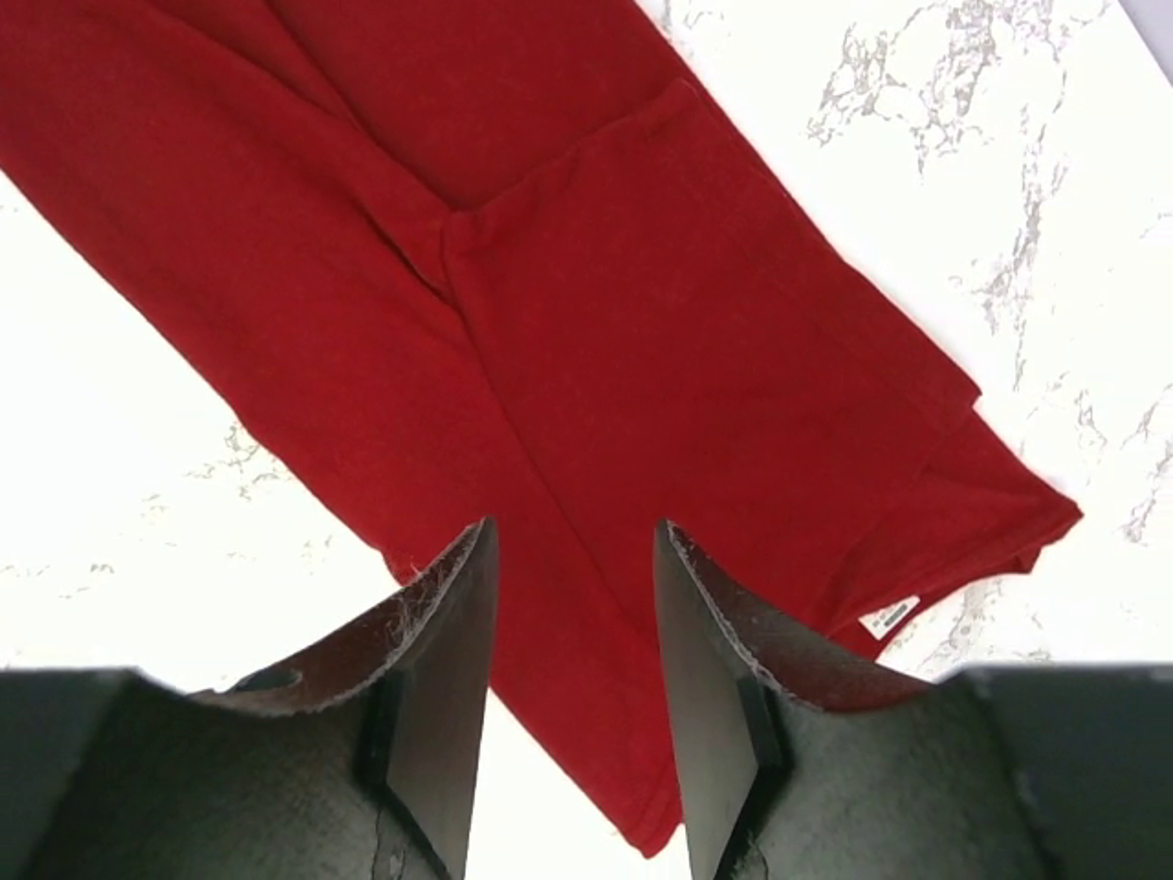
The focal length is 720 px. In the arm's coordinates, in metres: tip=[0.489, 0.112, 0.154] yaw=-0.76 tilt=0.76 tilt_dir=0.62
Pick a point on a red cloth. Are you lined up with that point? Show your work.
Red cloth: at (482, 266)
Where the gripper would land if it went straight down: (517, 454)
Error right in the picture ≈ -0.012 m
Error up in the picture ≈ 0.070 m
Picture right, in the arm's axes = (cos(yaw), sin(yaw)) = (cos(-0.76), sin(-0.76)) = (0.725, -0.689)
Picture up, in the arm's axes = (-sin(yaw), cos(yaw)) = (0.689, 0.725)
Move = error right × picture right + error up × picture up = -0.012 × (0.725, -0.689) + 0.070 × (0.689, 0.725) = (0.040, 0.059) m
Goal = tip + move = (0.489, 0.112) + (0.040, 0.059) = (0.529, 0.171) m
Distance to move = √(0.040² + 0.059²) = 0.071 m
Lined up (within 0.02 m)? 0.071 ≥ 0.02, so no
